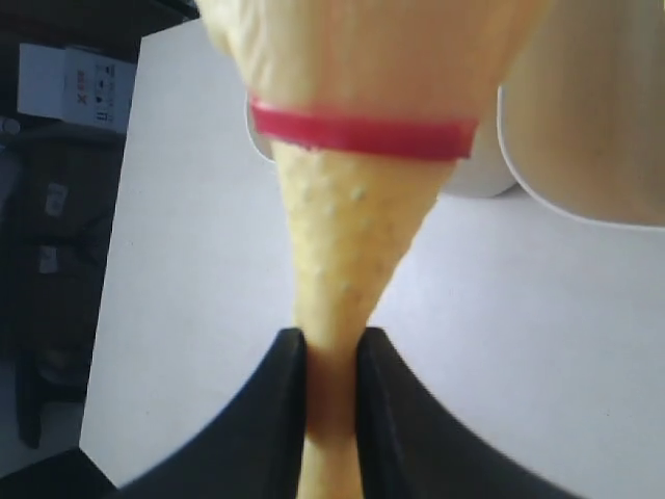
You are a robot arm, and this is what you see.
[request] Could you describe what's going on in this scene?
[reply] Two dark gripper fingers are at the bottom of the view, with a long, tapering yellow object with a red band between them. Behind it is a pale surface with rounded, light-coloured container-like objects near the top right. The left side is dark and cluttered, with a white box bearing a label.
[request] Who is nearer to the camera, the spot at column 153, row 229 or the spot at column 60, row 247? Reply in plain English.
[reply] The spot at column 153, row 229 is the nearer one.
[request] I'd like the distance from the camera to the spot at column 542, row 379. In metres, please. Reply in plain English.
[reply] I'd estimate 0.354 meters.
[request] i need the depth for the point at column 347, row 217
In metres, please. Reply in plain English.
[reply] 0.095 meters from the camera.
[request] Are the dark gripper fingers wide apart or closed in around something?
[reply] Closed in around something
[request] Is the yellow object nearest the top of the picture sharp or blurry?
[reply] Blurry
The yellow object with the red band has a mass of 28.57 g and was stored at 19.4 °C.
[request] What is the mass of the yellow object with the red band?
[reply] The yellow object has a mass of 28.57 g.
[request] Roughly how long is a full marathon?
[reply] About 42.2 kilometres
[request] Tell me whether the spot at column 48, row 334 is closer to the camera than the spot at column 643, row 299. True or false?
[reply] false
